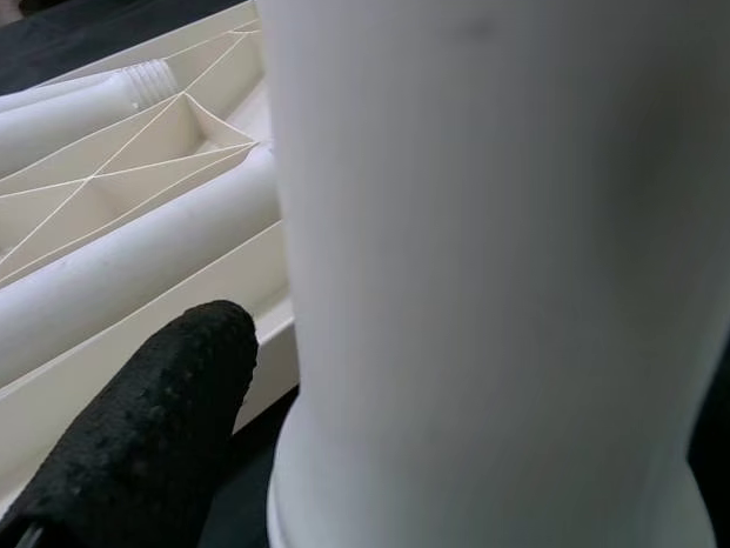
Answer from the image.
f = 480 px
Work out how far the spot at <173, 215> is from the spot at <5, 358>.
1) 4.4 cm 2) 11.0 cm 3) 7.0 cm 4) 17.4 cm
3
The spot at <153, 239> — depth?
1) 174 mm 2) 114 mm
1
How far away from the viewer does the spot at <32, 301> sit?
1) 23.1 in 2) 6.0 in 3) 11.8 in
2
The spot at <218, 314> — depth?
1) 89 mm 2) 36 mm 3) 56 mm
1
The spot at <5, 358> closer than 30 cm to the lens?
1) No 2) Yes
2
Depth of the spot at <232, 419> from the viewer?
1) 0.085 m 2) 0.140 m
1
